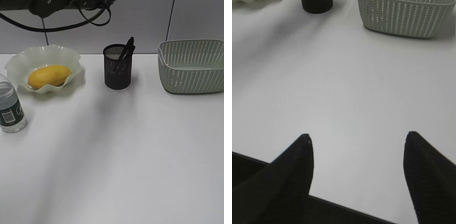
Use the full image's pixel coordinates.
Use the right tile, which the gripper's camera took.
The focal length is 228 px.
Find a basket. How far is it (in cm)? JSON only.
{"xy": [406, 16], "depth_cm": 46.5}
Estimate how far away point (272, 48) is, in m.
0.490
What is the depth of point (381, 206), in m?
0.312
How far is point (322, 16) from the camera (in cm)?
55.9
